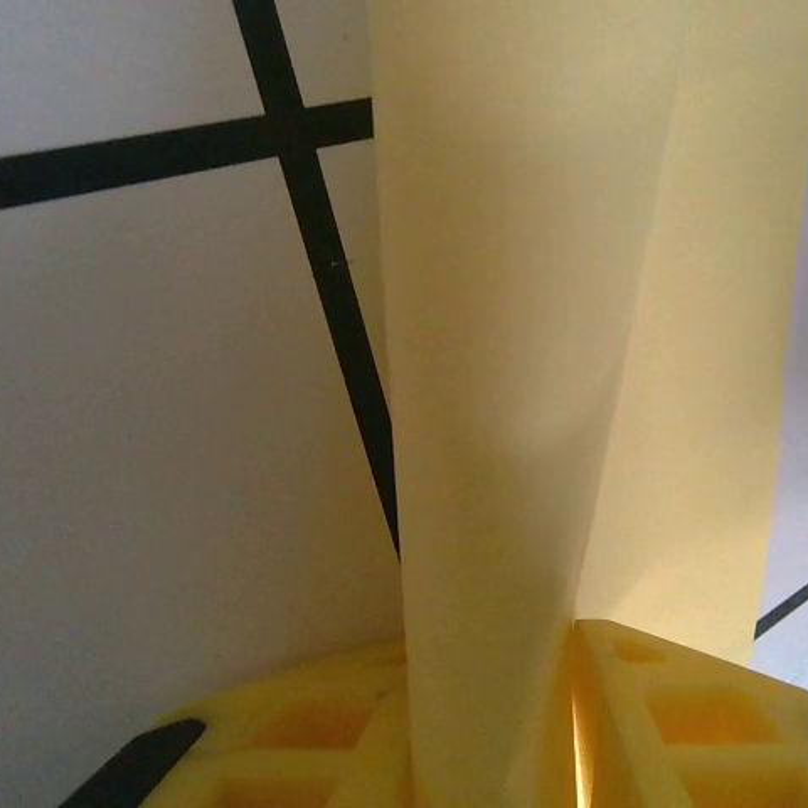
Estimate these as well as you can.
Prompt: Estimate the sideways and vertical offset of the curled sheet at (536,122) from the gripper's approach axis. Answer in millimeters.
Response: 3 millimeters to the right, 68 millimeters up

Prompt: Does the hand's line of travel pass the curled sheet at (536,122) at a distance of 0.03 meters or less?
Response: nope

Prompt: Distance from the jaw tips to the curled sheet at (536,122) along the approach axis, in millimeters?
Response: approx. 10 millimeters

